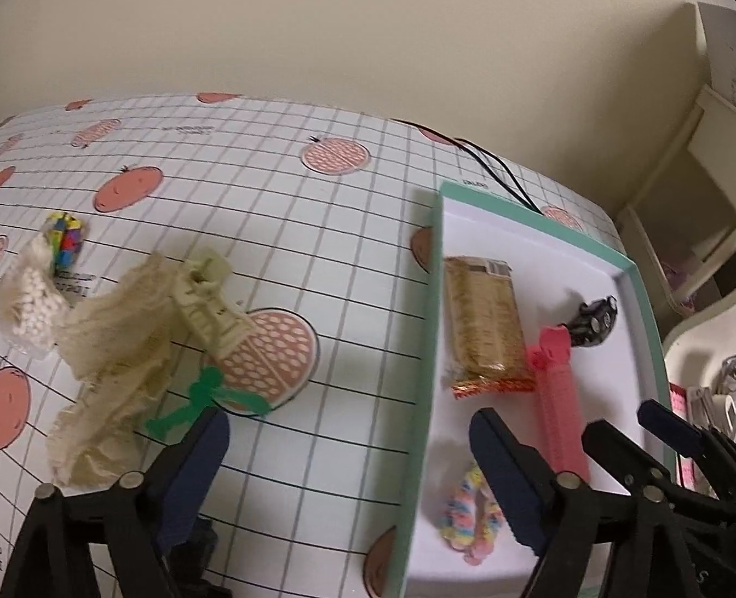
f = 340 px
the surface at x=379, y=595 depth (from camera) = 12.0 centimetres.
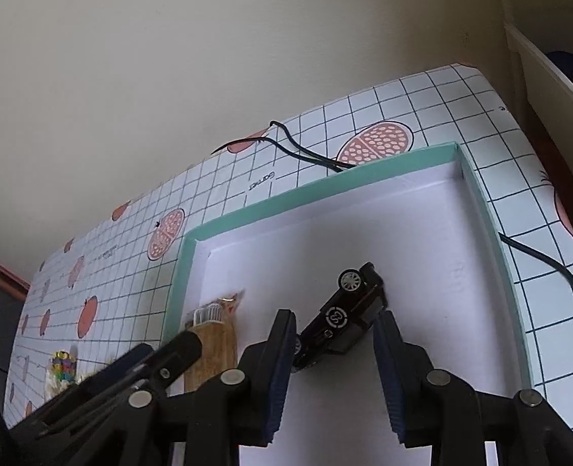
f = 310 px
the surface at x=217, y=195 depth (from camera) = 33.9 centimetres.
